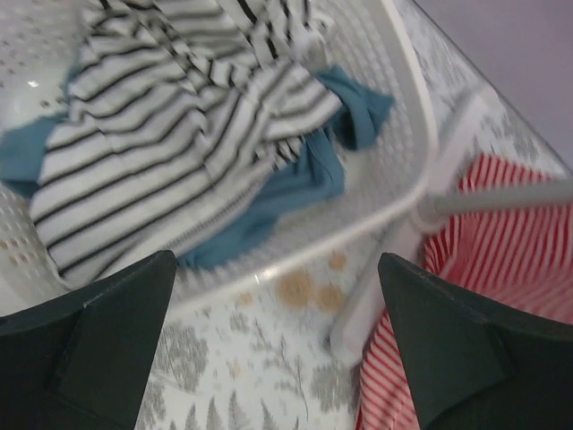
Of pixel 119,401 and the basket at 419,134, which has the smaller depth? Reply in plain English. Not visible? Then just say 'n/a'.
Closer: pixel 119,401
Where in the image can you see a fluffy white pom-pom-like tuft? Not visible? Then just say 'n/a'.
n/a
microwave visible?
No
